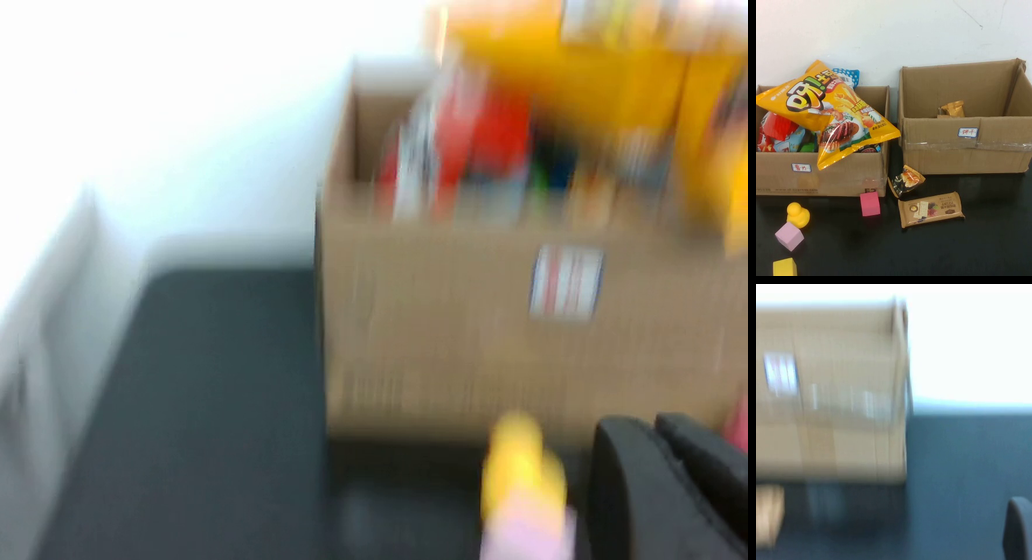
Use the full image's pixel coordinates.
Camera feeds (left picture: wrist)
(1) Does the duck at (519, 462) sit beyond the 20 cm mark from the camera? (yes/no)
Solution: Yes.
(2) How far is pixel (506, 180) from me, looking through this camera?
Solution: About 43.9 cm from the camera.
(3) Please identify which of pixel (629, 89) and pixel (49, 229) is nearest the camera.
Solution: Pixel (629, 89), by the look of it.
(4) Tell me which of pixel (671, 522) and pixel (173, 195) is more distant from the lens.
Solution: I'd go with pixel (173, 195).
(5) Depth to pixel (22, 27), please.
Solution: Maybe 58.2 cm.
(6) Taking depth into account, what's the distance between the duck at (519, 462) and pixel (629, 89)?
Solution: It's about 22.3 cm.
